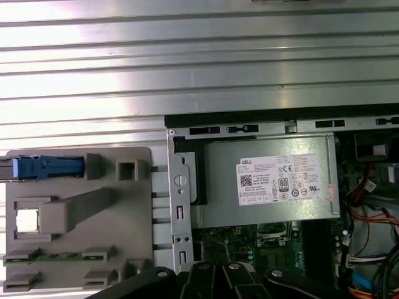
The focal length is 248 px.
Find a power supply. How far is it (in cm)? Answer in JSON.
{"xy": [268, 187], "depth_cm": 22.3}
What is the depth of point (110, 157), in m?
0.37
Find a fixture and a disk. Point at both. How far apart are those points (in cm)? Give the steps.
Fixture: pixel (75, 206), depth ≈ 25.3 cm
Disk: pixel (50, 169), depth ≈ 26.0 cm
Difference across the image ≈ 4.9 cm
Depth difference = 26.0 - 25.3 = 0.7 cm
Total distance = √(difference across the image² + depth difference²) = √(4.9² + 0.7²) = 4.9 cm
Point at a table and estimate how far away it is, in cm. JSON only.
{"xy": [187, 62], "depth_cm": 38.5}
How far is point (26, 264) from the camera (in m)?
0.36
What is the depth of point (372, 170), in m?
0.37
